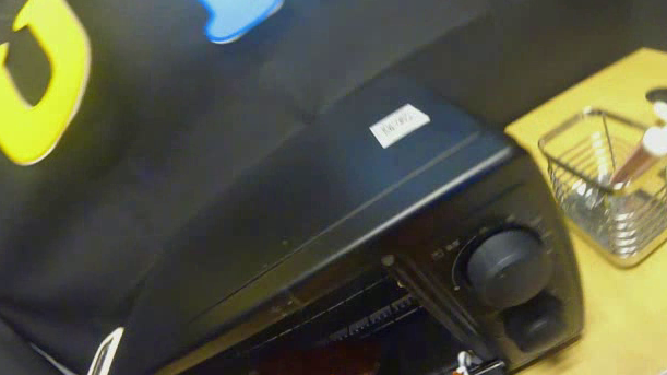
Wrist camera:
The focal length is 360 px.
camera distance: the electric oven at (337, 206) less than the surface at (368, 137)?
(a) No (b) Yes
b
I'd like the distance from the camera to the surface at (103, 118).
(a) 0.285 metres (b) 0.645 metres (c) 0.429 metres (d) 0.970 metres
c
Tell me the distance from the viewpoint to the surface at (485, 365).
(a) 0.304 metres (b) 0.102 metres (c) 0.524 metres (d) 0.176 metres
d
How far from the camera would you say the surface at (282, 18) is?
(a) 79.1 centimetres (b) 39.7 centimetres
b
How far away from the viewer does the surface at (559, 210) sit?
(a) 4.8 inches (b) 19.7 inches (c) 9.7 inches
a
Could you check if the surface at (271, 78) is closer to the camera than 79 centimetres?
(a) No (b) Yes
b
